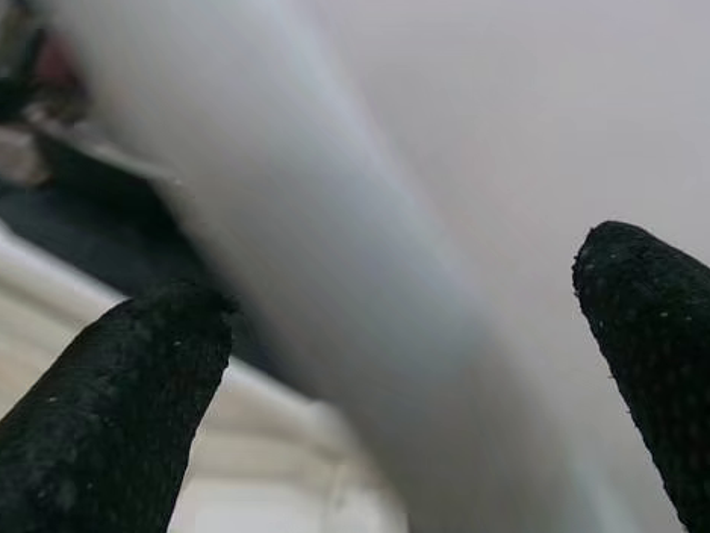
Prompt: Range to the surface at [73, 356]? In m, please.
Response: The distance between the camera and the surface at [73, 356] comes out to 0.075 m.

Prompt: How much distance separates the camera from the surface at [680, 344]? In m, please.
Response: Seen from the camera, the surface at [680, 344] lies at a depth of 0.073 m.

Prompt: distance between the surface at [186, 427] and the surface at [680, 344]? In m, please.
Response: Taking depth into account, the surface at [186, 427] and the surface at [680, 344] are 0.065 m apart.

Prompt: From this vantage point, how far off is the surface at [103, 408]? In m, please.
Response: In this image, the depth of the surface at [103, 408] is roughly 0.066 m.

Prompt: How far away from the viewer does the surface at [186, 427] sit? In m, please.
Response: The estimated depth of the surface at [186, 427] from the camera is 0.086 m.

Prompt: depth from camera for the surface at [171, 296]
In m, please.
Response: The camera sees the surface at [171, 296] at a depth of 0.090 m.

